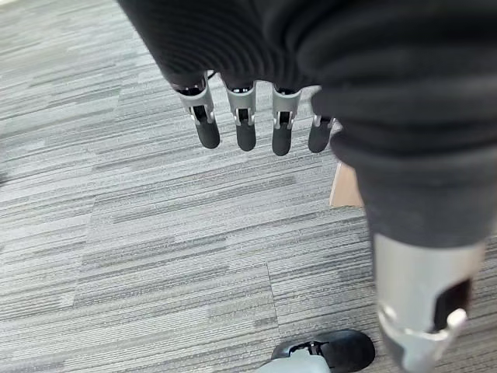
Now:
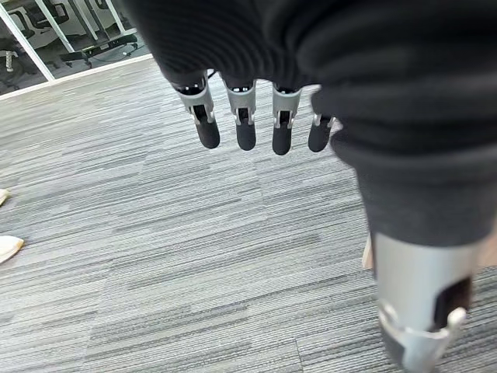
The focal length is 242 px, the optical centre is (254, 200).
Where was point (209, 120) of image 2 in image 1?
on the gripper
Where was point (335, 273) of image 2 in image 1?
[306, 211]
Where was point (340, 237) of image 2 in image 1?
[314, 179]
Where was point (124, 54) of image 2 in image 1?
out of view
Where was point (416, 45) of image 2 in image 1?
on the gripper
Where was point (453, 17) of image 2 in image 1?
on the gripper
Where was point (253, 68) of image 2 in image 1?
on the gripper
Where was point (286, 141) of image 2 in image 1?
on the gripper
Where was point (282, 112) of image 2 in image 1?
on the gripper
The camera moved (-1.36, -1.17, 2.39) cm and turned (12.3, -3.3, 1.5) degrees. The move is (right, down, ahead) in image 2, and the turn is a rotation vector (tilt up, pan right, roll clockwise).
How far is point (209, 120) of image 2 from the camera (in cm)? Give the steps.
Match in image 1: it moves with the camera, so can't triangulate
Estimated depth ~ 14.1 cm
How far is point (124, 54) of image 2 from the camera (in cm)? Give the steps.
Match in image 1: out of view, so can't triangulate
Estimated depth ~ 167.6 cm
